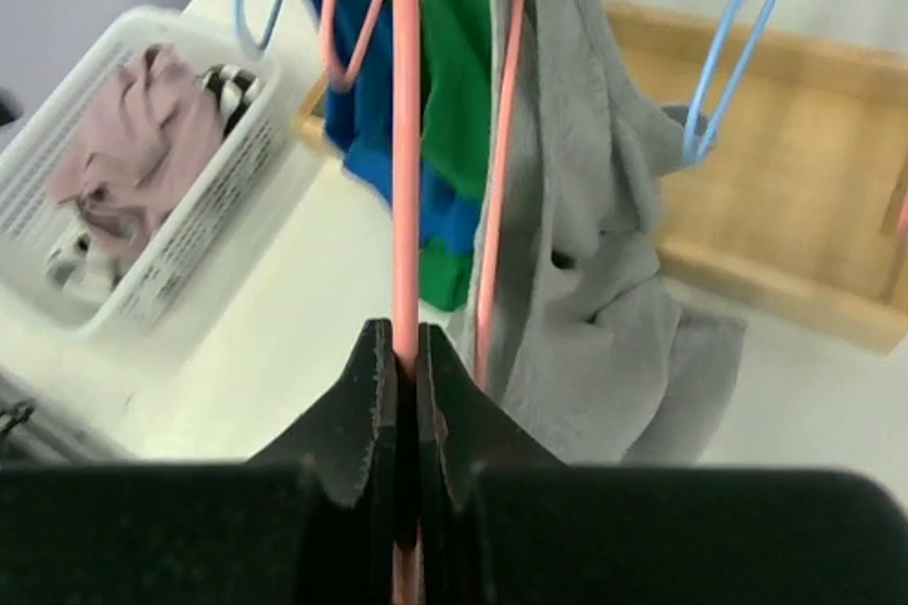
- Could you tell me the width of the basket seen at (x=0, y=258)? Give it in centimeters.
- 33.7cm
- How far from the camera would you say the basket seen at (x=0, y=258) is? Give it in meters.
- 0.760m
